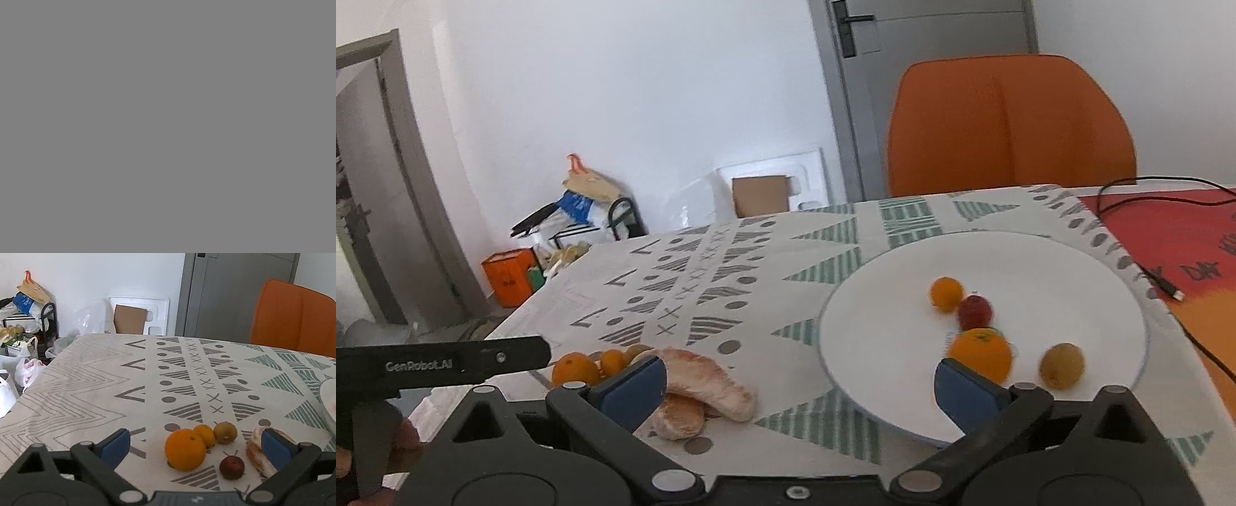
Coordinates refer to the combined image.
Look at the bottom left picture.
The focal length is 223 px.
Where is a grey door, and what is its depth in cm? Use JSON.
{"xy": [247, 256], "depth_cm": 144.2}
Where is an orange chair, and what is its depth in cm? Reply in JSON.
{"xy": [300, 320], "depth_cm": 77.2}
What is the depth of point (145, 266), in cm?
141.7
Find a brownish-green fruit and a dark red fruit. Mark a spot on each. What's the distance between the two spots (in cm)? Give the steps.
Brownish-green fruit: pixel (225, 432), depth ~ 24.1 cm
Dark red fruit: pixel (231, 467), depth ~ 20.4 cm
Gap across the image ~ 2.7 cm
Depth gap = 24.1 - 20.4 = 3.7 cm
Distance = sqrt(gap across the image**2 + depth gap**2) = sqrt(2.7**2 + 3.7**2) = 4.6 cm
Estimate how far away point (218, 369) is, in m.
0.388
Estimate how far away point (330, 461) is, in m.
0.079
